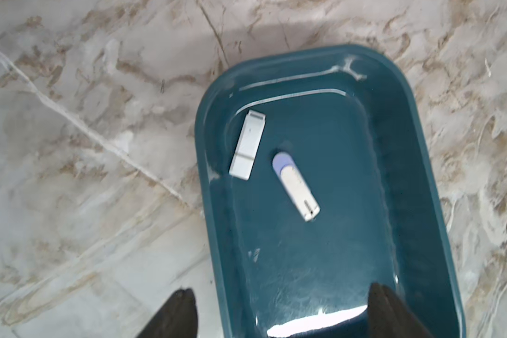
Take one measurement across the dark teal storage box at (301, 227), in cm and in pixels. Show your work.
Real size ≈ 16.9 cm
Endpoints: (209, 244), (440, 204)
Size in the image = √((440 - 209)² + (244 - 204)²) = 234 px
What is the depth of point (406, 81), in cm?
23.9
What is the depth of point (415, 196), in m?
0.251
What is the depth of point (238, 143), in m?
0.271
